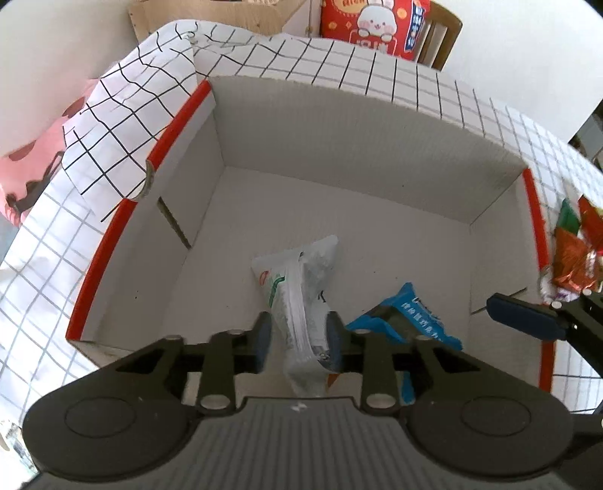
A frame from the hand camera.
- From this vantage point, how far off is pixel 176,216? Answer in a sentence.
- Relative to the camera, pixel 176,216 sits at a depth of 19.5 cm.
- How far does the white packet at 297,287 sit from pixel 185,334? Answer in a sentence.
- Measured in 3D, the distance from pixel 185,334 to the white packet at 297,287 is 10.9 cm.
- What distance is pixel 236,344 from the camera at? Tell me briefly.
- Judging by eye, pixel 236,344 is 9.4 cm from the camera.
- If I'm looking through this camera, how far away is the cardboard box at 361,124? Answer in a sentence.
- From the lens, the cardboard box at 361,124 is about 19.9 cm away.
